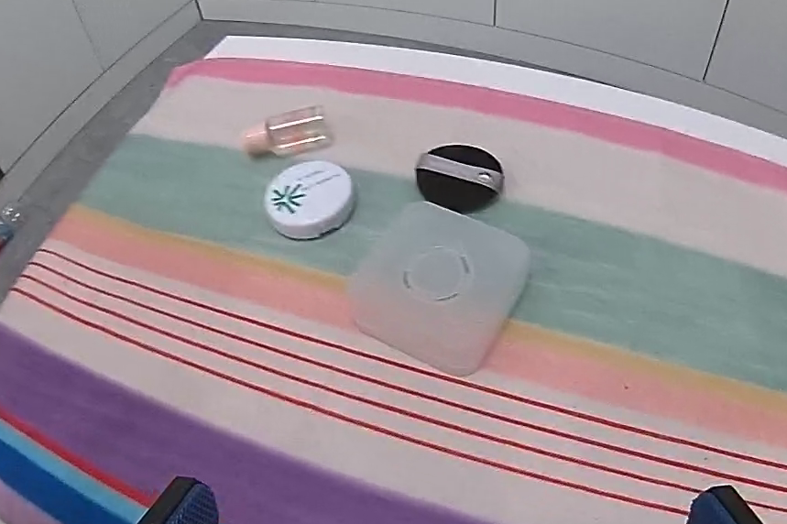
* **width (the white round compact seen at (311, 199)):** 2.2 inches
